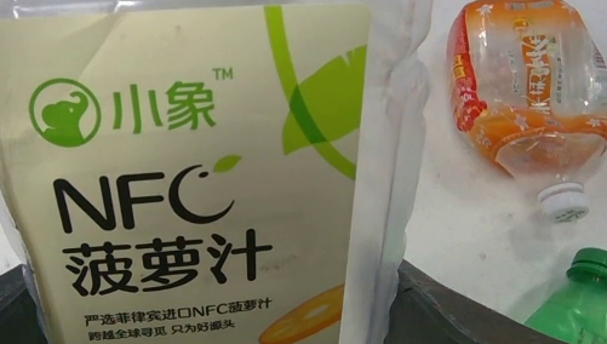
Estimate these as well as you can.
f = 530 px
How far do you reckon point (63, 166) is from point (480, 119)?
1. 230.1 cm
2. 39.3 cm
3. 127.7 cm
4. 70.9 cm
2

Find the depth of point (556, 62).
1. 22.0 cm
2. 44.4 cm
2

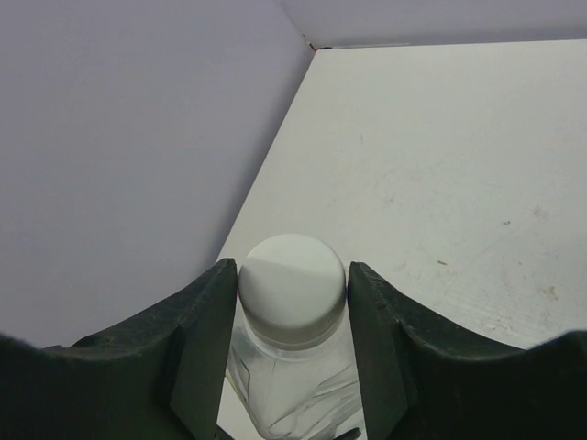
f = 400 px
How far do you reckon point (92, 121) is from point (115, 104)?
1. 26.4 cm
2. 4.0 cm
3. 7.5 cm
4. 14.1 cm
2

Find the depth of point (547, 186).
1. 221.6 cm
2. 103.1 cm
3. 48.0 cm
4. 476.4 cm
3

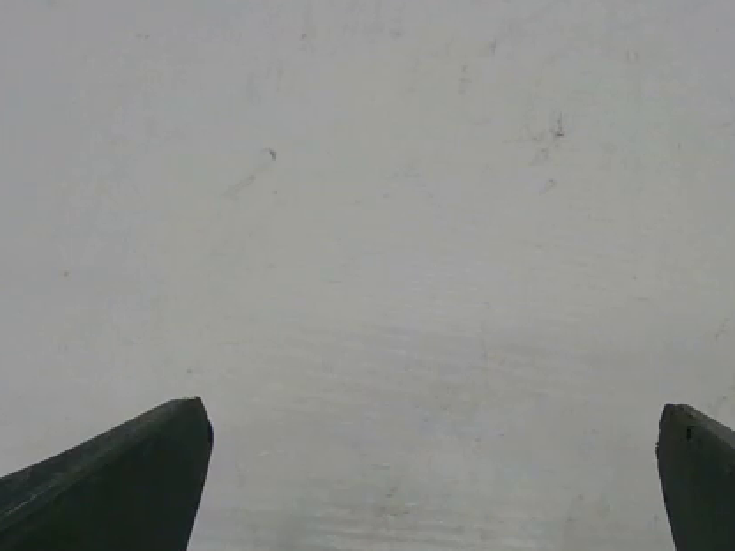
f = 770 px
How far do you reckon point (500, 193) is from point (433, 520)?
1. 10.8 cm
2. 5.2 cm
3. 2.5 cm
4. 1.2 cm
1

Find the depth of point (433, 520).
1. 12.0 cm
2. 7.3 cm
3. 31.9 cm
4. 19.6 cm
4

